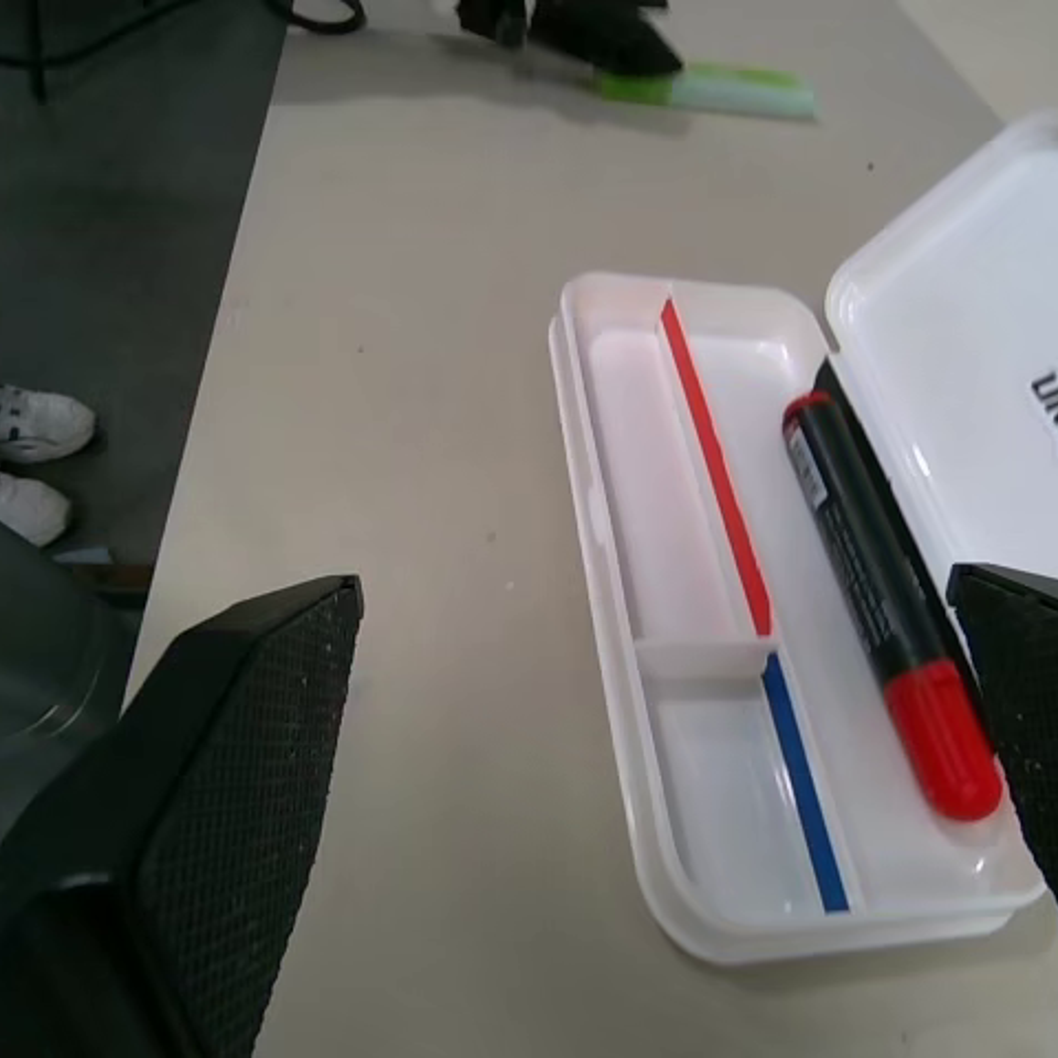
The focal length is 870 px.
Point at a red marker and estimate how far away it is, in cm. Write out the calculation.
Location: (884, 613)
Opposite edges: (804, 398), (975, 819)
Span in pixels = √((975 − 804)² + (819 − 398)²) = 454 px
Real span ≈ 12.7 cm
Depth = focal length × real span ÷ span in pixels = 870 × 12.7 ÷ 454 = 24.3 cm
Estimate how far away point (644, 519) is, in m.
0.25
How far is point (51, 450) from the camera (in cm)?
95.0
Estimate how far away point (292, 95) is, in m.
0.37
